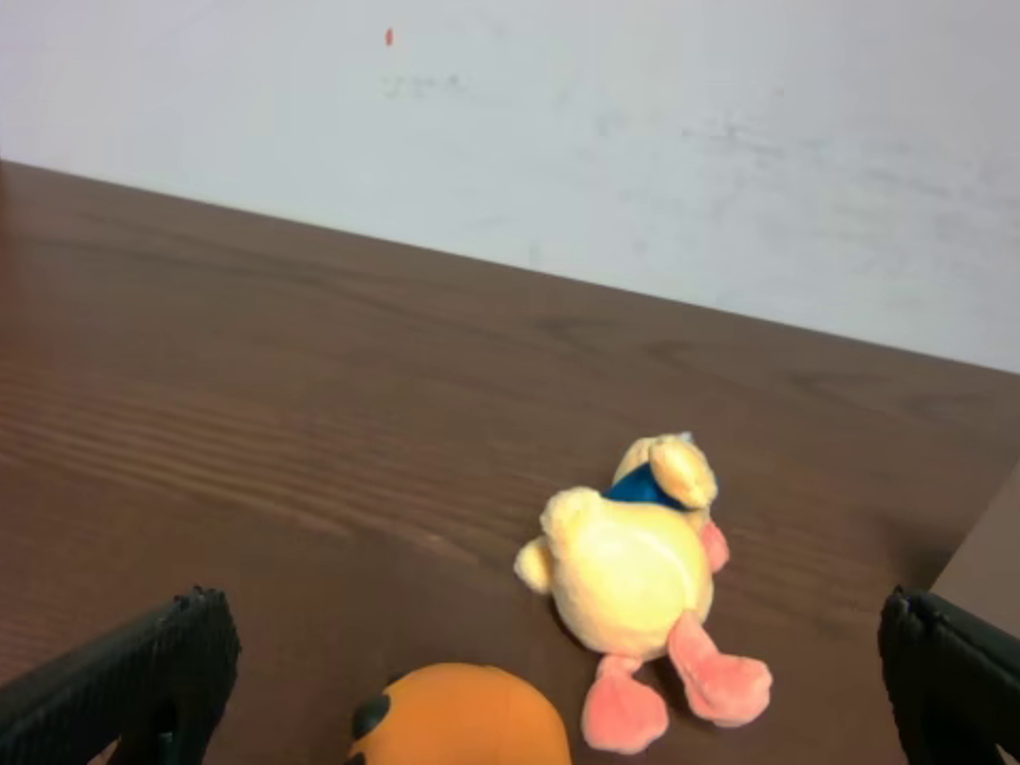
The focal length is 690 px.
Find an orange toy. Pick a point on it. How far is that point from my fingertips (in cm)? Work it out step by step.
Where the fingertips would meet: at (545, 627), depth ~ 9.5 cm
Orange toy: at (457, 715), depth ~ 19.2 cm
Ahead = object depth - fingertip depth = 19.2 - 9.5 = 9.7 cm
Right of the fingertips ~ -2.5 cm
Down from the fingertips ~ 5.9 cm
Distance = sqrt(ahead**2 + right**2 + down**2) = sqrt(9.7**2 + (-2.5)**2 + 5.9**2) = 11.6 cm
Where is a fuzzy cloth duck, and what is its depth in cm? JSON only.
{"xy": [627, 553], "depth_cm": 26.1}
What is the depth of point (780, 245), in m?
0.572
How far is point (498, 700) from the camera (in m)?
0.203
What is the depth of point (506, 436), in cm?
40.7
